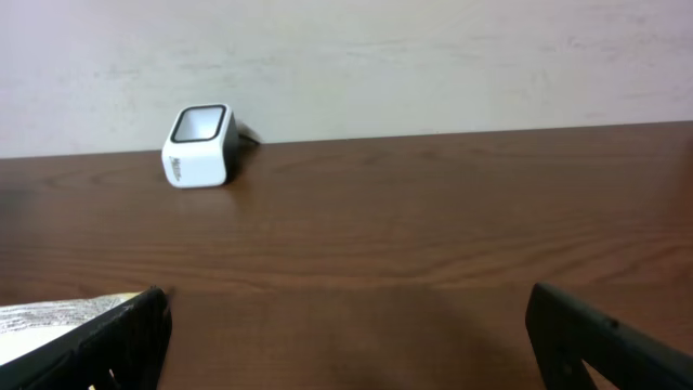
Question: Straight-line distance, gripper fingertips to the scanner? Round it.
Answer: 42 centimetres

